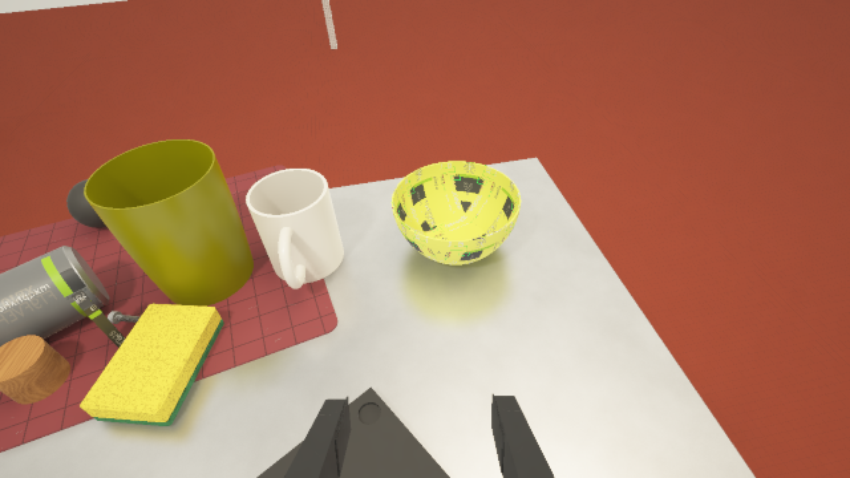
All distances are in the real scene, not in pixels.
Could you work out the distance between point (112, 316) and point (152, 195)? 12 centimeters
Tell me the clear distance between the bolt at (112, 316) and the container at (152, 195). 2 centimeters
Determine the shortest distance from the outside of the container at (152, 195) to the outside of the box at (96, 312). 4 centimeters
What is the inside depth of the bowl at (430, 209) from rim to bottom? 6 centimeters
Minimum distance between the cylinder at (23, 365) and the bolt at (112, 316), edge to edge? 4 centimeters
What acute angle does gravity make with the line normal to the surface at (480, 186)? 70°
